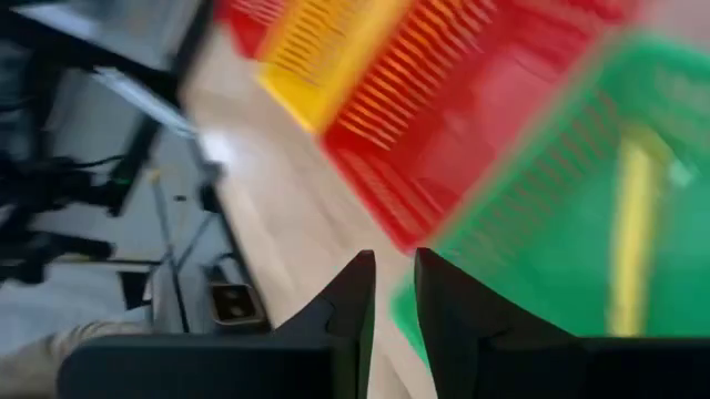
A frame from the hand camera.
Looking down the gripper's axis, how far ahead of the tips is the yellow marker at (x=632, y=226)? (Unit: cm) Roughly 4.6 cm ahead of the tips.
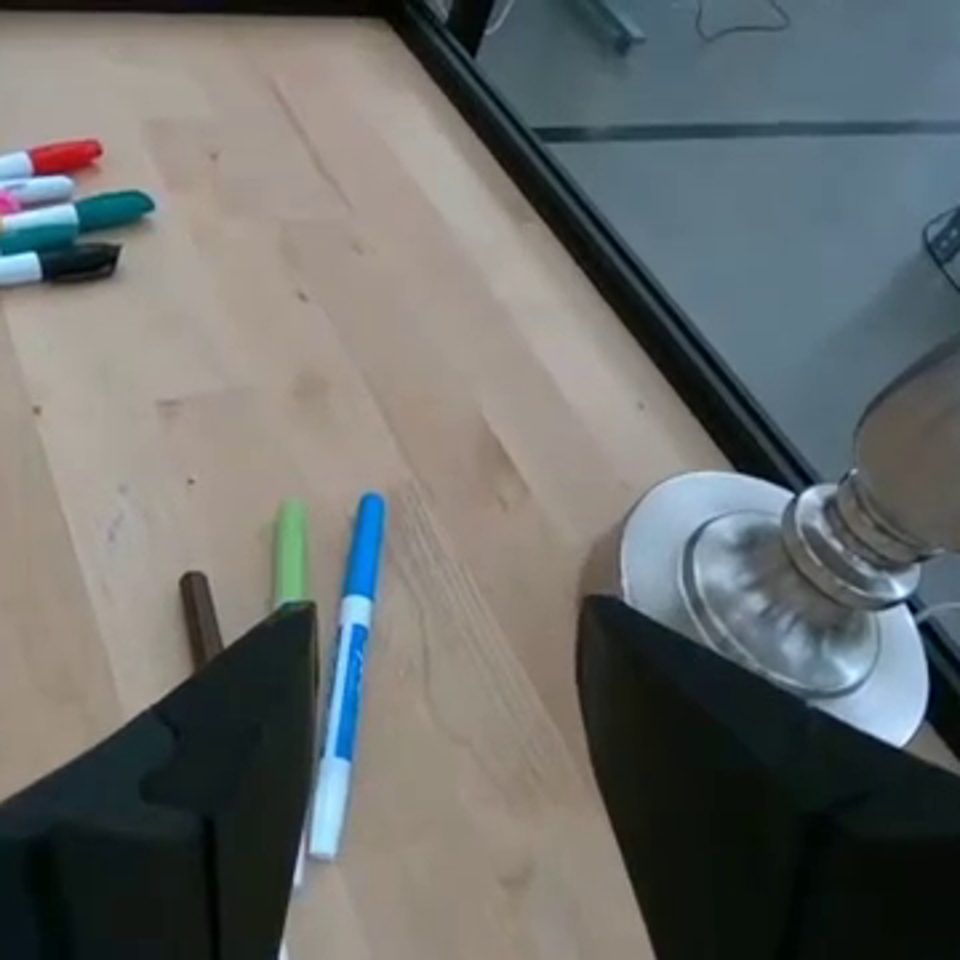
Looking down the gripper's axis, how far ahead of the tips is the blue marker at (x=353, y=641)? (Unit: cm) Roughly 16.5 cm ahead of the tips.
